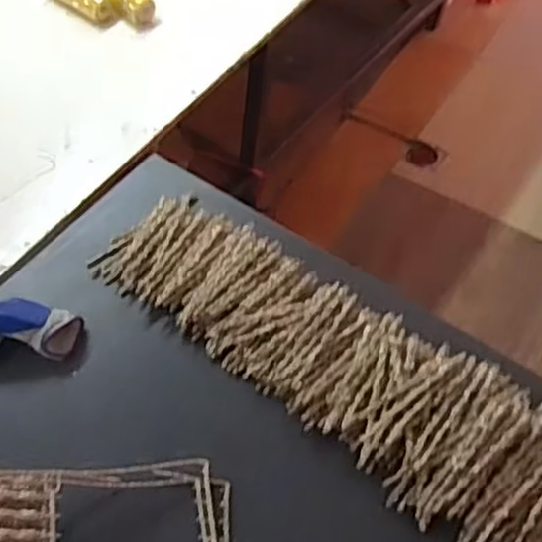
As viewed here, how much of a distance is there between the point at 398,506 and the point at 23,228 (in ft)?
2.079

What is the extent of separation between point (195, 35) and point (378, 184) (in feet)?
3.021

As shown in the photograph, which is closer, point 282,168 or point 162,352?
point 162,352

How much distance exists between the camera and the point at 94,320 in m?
0.978

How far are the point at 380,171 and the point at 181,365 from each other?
135.5cm

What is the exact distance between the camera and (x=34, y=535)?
0.737 m

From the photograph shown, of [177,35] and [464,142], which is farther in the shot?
[464,142]

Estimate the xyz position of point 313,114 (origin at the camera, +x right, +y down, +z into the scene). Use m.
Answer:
(0.118, -0.463, 2.288)

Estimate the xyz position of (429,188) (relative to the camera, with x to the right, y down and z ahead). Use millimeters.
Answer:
(426, -225, 2173)

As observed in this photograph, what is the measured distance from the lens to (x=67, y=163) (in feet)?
3.786

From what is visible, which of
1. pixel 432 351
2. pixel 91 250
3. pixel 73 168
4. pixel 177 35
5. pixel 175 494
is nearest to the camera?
pixel 175 494

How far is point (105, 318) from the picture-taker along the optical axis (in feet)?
3.218

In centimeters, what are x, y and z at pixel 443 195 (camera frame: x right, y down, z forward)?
(45.9, -20.4, 215.7)

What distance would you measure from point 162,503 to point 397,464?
0.267 meters

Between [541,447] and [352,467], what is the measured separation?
20.4 cm

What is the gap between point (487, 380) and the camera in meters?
0.918

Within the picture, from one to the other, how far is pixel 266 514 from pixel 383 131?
1612mm

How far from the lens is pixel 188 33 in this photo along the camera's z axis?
1.355 meters

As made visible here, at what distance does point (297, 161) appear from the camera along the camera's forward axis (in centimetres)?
215.1

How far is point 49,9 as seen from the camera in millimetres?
1358

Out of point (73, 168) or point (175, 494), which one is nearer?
point (175, 494)

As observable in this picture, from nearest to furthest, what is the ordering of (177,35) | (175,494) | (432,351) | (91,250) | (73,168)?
(175,494) < (432,351) < (91,250) < (73,168) < (177,35)

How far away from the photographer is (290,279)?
1.004m
